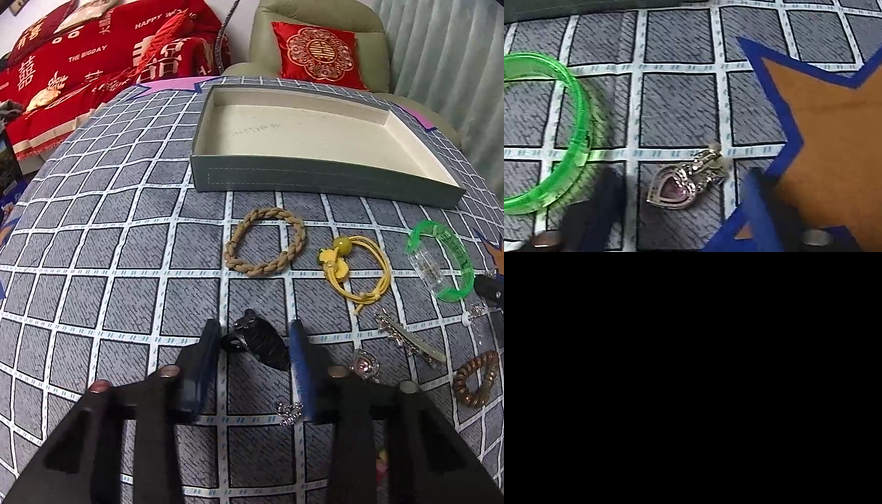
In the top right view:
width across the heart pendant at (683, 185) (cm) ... 1.7
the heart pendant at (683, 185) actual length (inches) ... 1.4
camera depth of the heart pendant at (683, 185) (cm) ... 12.6
